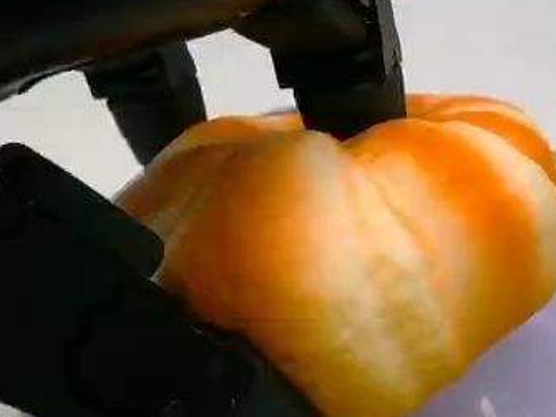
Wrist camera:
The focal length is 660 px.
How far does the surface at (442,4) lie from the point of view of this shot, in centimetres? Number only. 35
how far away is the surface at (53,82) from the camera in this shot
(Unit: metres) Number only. 0.35
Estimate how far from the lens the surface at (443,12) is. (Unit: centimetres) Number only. 34
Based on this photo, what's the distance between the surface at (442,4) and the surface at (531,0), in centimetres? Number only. 5
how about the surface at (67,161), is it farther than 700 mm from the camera No
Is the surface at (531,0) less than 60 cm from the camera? Yes
